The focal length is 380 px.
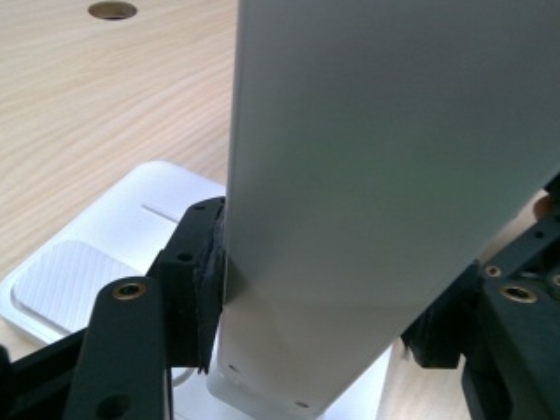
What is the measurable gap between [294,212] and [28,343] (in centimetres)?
16.5

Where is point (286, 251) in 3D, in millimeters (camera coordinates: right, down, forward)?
(1, 8, 71)

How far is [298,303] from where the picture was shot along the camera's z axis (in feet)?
0.266

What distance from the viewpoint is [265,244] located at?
0.237 feet

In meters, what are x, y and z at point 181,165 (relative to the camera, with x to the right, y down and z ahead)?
(-0.066, -0.030, 0.253)

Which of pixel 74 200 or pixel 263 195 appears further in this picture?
pixel 74 200

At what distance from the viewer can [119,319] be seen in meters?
0.062

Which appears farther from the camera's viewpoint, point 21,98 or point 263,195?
point 21,98

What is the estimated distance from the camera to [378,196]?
56 mm

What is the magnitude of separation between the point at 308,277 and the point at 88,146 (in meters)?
0.232

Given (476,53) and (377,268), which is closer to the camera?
(476,53)

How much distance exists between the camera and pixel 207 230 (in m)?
0.087

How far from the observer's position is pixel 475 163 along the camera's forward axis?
0.048m

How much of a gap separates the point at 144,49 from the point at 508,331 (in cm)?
36.6

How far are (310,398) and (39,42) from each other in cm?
37.3

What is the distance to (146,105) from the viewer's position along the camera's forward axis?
291 millimetres

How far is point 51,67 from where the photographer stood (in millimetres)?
308

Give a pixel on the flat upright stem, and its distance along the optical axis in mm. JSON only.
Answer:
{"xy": [352, 175], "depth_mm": 55}
